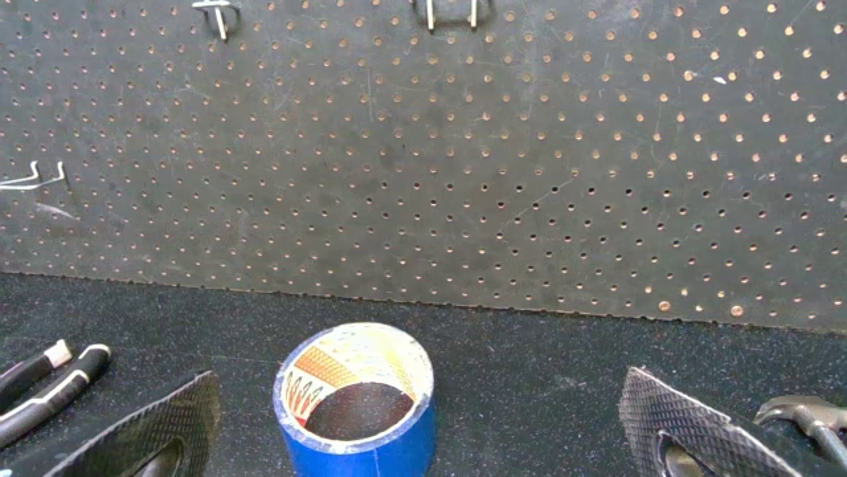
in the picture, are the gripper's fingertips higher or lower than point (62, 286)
lower
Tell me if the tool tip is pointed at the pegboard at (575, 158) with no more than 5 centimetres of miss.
no
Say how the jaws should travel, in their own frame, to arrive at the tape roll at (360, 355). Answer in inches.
left by 1.7 inches / down by 4.8 inches / forward by 5.4 inches
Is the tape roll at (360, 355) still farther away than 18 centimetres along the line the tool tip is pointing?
no
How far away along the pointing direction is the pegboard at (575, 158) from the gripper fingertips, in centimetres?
around 22.1 centimetres
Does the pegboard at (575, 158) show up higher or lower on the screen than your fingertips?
higher
